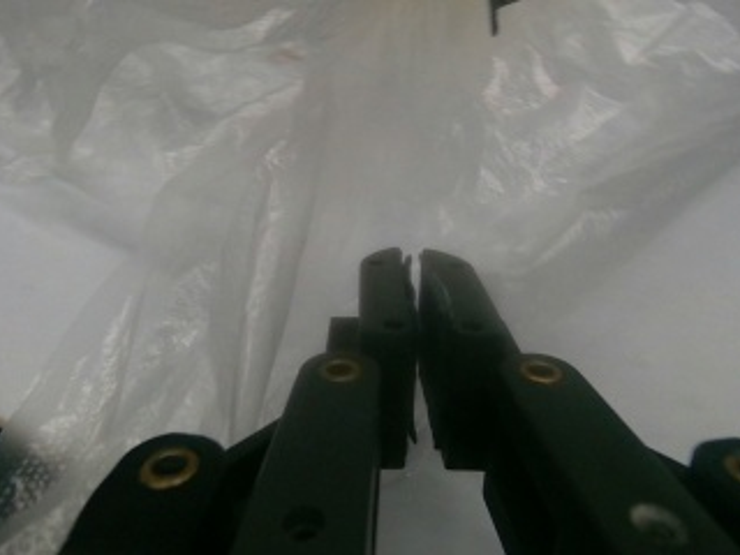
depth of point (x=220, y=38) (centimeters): 19.8
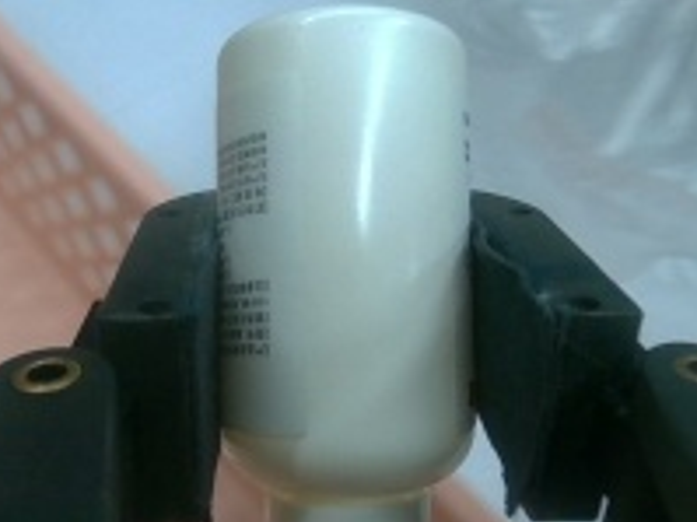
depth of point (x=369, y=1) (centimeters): 33.2
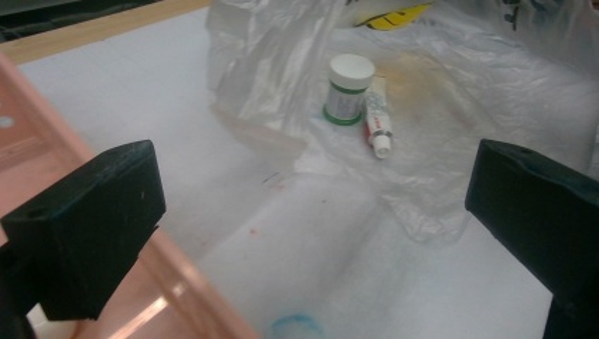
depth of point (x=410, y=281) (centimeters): 20.4
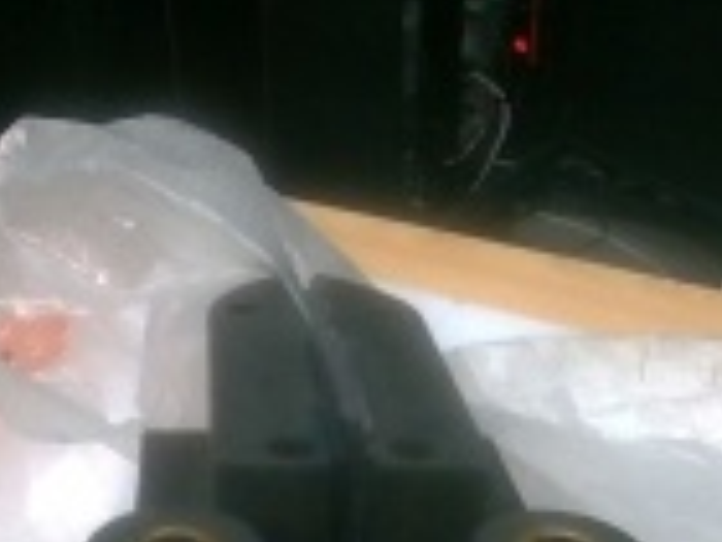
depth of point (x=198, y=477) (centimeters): 8.5
